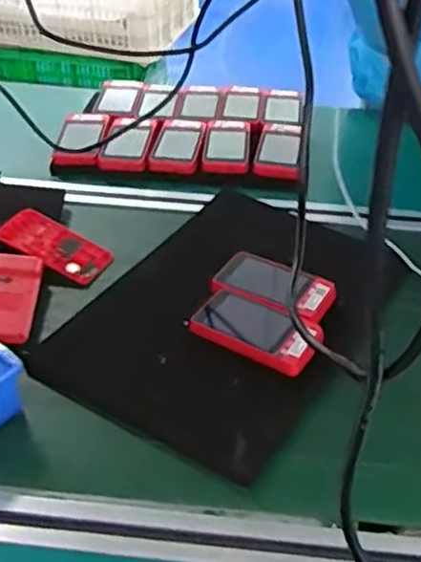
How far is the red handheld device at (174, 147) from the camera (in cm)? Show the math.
Edge pixels: (148, 170), (207, 124)
Actual span ≈ 10.3 cm
Span in the image = sqrt((207 - 148)^2 + (170 - 124)^2) = 75 px
Focal length ≈ 660 px
Distance = focal length * actual span / span in the image = 660 * 10.3 / 75 = 90.6 cm
